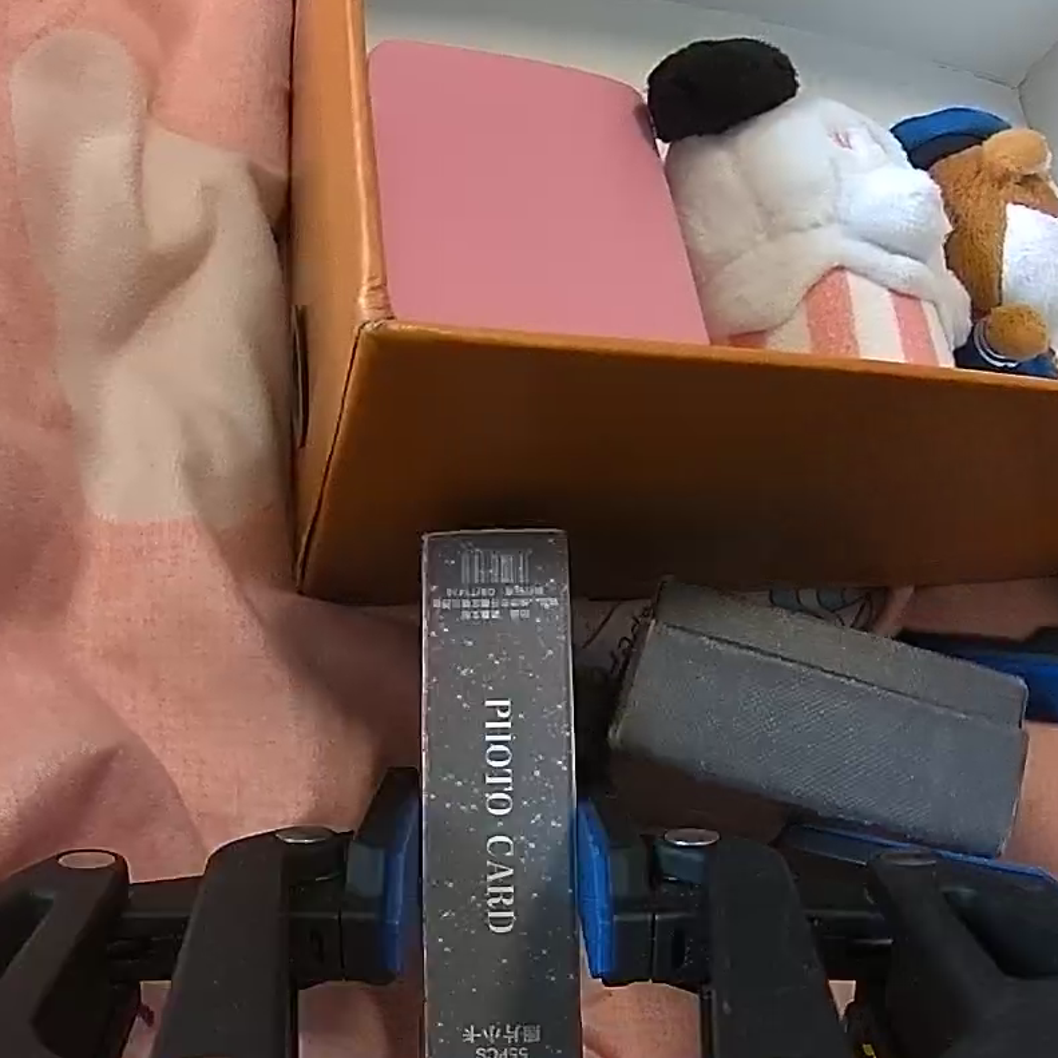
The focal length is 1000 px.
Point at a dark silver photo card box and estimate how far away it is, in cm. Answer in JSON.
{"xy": [500, 734], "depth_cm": 14.1}
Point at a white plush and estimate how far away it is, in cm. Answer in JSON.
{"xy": [812, 199], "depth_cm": 19.9}
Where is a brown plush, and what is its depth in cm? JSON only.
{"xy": [1026, 253], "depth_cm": 22.3}
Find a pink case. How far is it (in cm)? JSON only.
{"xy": [518, 199], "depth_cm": 19.5}
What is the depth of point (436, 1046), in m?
0.121
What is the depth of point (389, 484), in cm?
14.9
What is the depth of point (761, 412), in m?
0.135
